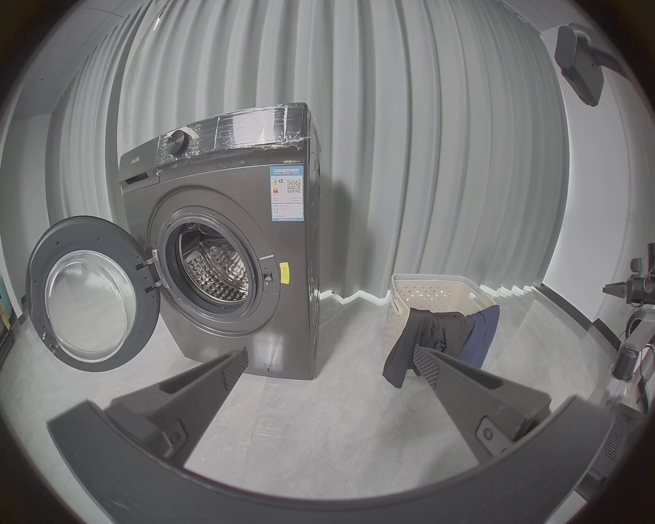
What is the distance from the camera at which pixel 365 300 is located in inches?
43.58

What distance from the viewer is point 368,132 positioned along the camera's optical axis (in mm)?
735

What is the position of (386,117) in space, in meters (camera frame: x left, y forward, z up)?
(-0.292, 0.702, 0.712)

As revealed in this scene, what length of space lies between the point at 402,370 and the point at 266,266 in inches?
19.63

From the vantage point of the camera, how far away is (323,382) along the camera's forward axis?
60.1 cm

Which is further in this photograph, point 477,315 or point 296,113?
point 477,315

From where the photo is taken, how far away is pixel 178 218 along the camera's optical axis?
1.181 feet

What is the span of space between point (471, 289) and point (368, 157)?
768 millimetres

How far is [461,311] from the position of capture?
2.151ft

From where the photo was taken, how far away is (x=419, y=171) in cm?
79.4

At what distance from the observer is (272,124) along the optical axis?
27.6 centimetres

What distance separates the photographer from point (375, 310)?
1017mm

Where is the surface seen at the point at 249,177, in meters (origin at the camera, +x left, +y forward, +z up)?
(0.157, 0.320, 0.169)

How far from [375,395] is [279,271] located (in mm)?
568

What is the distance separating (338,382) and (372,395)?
5.45 inches

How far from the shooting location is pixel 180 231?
0.424 metres

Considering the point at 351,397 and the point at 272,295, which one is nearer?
the point at 272,295

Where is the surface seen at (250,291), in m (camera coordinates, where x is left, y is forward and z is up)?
(0.196, 0.434, -0.076)

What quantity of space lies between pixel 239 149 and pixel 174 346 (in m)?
0.948

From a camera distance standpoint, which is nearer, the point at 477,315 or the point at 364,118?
the point at 477,315

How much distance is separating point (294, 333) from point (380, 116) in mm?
1025

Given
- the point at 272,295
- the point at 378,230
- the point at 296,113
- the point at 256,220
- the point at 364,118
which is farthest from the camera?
the point at 378,230

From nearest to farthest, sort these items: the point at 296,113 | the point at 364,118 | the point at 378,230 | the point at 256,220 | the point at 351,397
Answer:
the point at 296,113 < the point at 256,220 < the point at 351,397 < the point at 364,118 < the point at 378,230
